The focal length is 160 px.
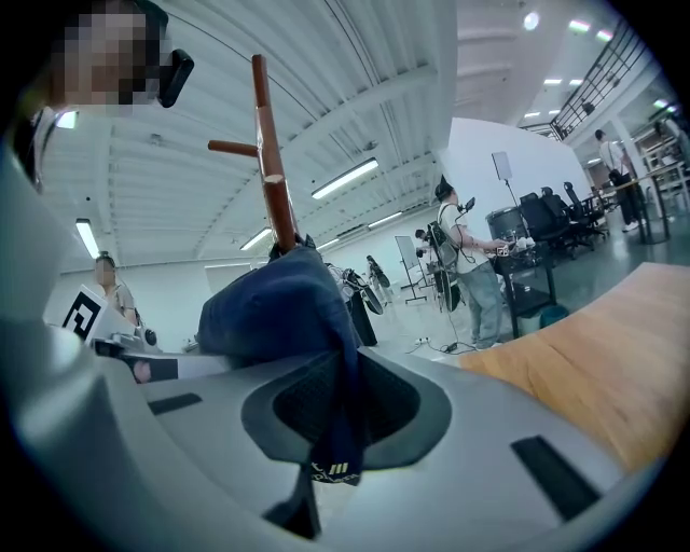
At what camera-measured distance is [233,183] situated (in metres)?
1.996

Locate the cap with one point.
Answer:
(283, 308)

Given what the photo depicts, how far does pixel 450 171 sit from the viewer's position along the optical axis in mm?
2357

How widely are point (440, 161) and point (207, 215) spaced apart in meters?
4.434

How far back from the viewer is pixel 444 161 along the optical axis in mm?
2344

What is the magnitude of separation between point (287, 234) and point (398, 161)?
11.596 feet

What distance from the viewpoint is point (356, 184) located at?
10.823 ft

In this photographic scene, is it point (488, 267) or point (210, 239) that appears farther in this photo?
point (210, 239)

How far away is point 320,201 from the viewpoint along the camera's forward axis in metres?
3.509

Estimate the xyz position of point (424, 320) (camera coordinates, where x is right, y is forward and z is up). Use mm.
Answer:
(1409, 2751, -898)

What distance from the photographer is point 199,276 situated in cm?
351.5

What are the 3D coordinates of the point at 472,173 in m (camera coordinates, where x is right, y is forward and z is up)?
(2.245, 2.214, 1.770)

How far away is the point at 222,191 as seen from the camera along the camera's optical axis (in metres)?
2.030

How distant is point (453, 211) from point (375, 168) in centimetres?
225.4

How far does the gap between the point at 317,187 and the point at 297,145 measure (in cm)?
128.7

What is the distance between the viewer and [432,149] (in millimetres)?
2425

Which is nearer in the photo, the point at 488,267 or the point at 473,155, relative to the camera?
the point at 488,267

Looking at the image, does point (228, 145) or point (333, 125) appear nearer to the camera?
point (228, 145)
